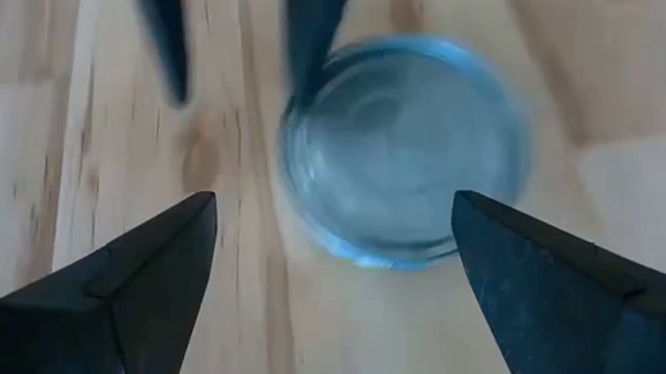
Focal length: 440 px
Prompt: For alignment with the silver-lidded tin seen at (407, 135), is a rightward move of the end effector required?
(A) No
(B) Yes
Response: (B) Yes

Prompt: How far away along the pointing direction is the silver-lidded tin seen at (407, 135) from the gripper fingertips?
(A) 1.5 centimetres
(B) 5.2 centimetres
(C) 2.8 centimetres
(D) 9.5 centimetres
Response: (B) 5.2 centimetres

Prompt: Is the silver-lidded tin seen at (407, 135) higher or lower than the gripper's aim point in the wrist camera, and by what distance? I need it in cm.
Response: up 0.2 centimetres

